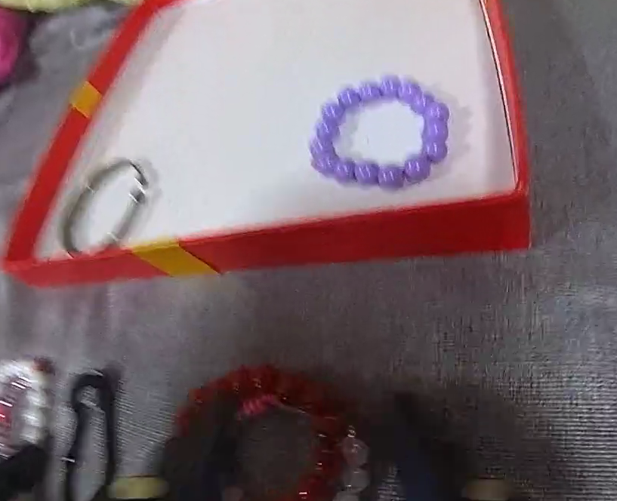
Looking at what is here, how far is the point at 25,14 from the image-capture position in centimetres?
48.2

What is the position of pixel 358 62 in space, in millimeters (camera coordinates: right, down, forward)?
(24, -91, 211)

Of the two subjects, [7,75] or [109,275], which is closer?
[109,275]

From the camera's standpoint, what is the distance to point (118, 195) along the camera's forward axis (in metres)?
0.240

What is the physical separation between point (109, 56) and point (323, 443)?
0.316m

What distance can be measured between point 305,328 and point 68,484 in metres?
0.125

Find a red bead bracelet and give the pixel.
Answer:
(273, 461)

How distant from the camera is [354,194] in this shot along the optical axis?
0.169 m

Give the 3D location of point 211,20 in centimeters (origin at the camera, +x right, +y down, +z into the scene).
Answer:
(-7.1, -17.1, 30.9)

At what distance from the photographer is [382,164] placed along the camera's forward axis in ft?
0.558

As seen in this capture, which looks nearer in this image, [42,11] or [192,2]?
[192,2]

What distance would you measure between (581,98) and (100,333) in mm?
231

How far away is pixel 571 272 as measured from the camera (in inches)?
5.00

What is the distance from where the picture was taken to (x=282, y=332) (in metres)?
0.157

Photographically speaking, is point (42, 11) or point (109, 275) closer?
point (109, 275)

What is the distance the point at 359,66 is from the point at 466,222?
115 millimetres

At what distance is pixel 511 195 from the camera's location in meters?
0.115

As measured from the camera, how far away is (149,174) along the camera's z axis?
0.772 ft
